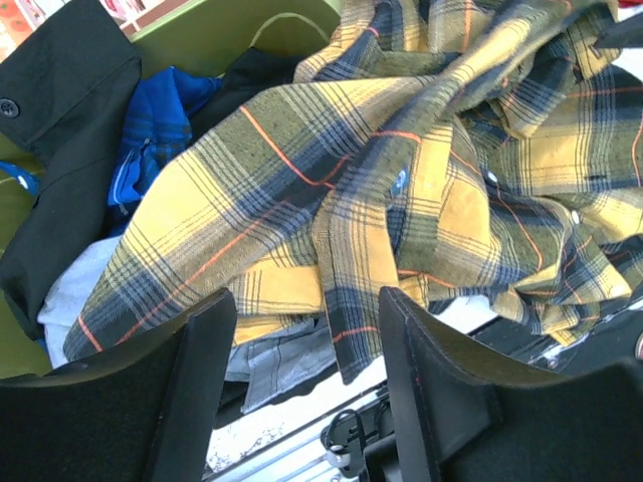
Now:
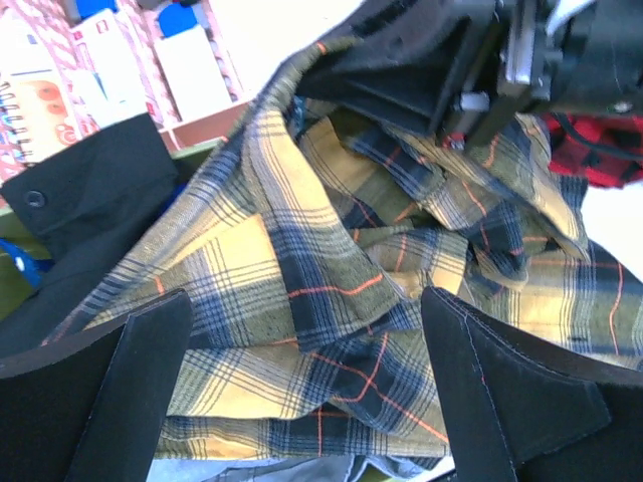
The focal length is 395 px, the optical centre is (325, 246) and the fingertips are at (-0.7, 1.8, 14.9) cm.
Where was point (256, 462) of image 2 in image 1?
[280, 332]
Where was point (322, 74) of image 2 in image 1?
out of view
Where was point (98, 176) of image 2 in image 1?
[62, 73]
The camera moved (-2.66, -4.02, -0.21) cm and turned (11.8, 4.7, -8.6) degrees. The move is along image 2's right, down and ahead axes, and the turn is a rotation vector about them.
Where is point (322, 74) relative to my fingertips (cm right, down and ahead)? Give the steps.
In image 1: out of view, so can't triangulate
Estimated depth ≈ 18.5 cm
Right of the camera = (x − centre x) × depth / focal length = (322 − 325) × 18.5 / 395 = -0.1 cm
Down from the camera = (y − centre y) × depth / focal length = (74 − 246) × 18.5 / 395 = -8.1 cm
From the fingertips = (right, down, depth) − fingertips = (-0.1, -8.1, 18.5) − (-0.7, 1.8, 14.9) = (0.6, -9.9, 3.6) cm
Between the fingers? no
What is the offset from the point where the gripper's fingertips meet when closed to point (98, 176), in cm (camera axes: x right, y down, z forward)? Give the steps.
In image 1: (62, 73)
Lens distortion: small
Without the rotation = (62, 73) rotated by (-11.8, -4.7, 8.6) degrees = (58, 118)
Disparity in y = 118 − 176 = -58 px
Pixels from centre = 118 − 246 = -128 px
Depth = (focal length × move down − pixels from centre × move ahead) / disparity = (395 × (-4.02) − (-128) × (-0.21)) / (-58) = (-1587.9 − 26.88) / (-58) = -1614.78 / (-58) = 27.8 cm
Right of the camera ≈ -16.1 cm
Down from the camera ≈ -5.0 cm
From the fingertips = (right, down, depth) − fingertips = (-16.1, -5.0, 27.8) − (-0.7, 1.8, 14.9) = (-15.4, -6.8, 12.9) cm
Between the fingers? no
